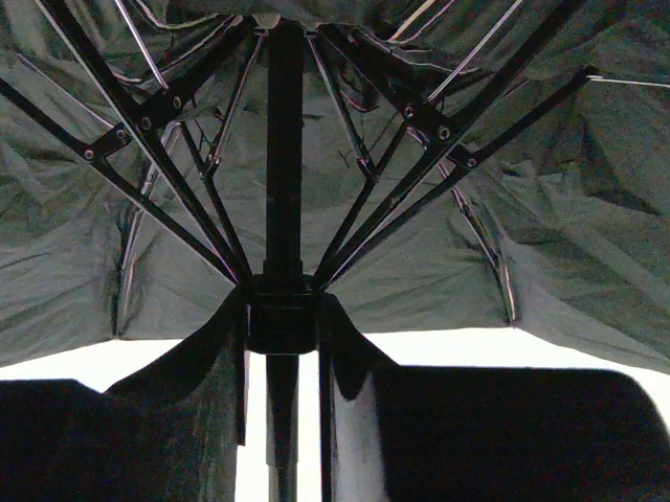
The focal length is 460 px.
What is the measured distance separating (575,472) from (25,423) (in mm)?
39

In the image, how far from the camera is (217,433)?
8.6cm

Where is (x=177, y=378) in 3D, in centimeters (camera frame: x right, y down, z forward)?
(-2.8, 2.3, 8.0)

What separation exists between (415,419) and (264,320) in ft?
0.339

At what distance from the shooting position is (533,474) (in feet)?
0.104

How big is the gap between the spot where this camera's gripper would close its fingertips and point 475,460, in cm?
11.9

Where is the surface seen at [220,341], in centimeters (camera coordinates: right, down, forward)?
(-2.6, 2.0, 10.1)

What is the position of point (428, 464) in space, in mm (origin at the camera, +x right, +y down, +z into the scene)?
(7, 16, 35)

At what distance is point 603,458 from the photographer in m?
0.033

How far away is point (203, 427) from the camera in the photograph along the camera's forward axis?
0.239 feet

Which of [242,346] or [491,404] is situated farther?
[242,346]

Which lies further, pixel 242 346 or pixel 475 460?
pixel 242 346

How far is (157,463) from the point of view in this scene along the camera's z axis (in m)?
0.054

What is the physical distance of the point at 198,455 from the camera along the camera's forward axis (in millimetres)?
70

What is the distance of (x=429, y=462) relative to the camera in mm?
35

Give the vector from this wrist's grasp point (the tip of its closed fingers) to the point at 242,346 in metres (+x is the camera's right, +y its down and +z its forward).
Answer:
(-0.010, 0.008, -0.028)

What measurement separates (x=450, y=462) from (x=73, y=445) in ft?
0.103

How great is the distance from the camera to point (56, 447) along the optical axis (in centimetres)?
3.5

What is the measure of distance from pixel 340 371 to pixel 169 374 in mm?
32

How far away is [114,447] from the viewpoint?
4.6 cm

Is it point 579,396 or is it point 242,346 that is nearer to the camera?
point 579,396
